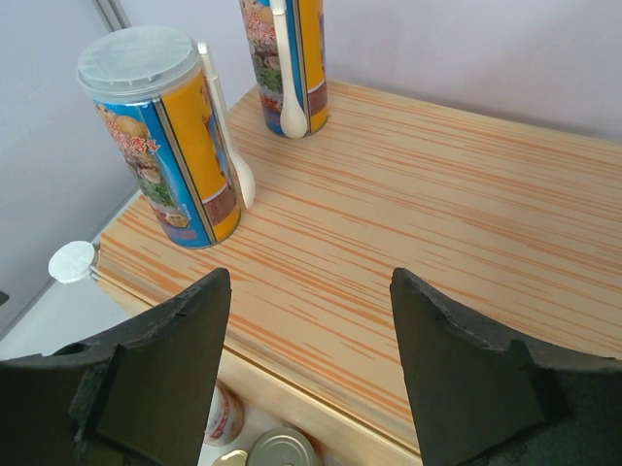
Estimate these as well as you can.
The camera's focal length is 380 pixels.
Coming at the white lid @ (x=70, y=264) from the side opposite the gripper: is that from the left or right in the image?
left
Reading the camera's view from left to right, is the gripper reached before the white lid?
no
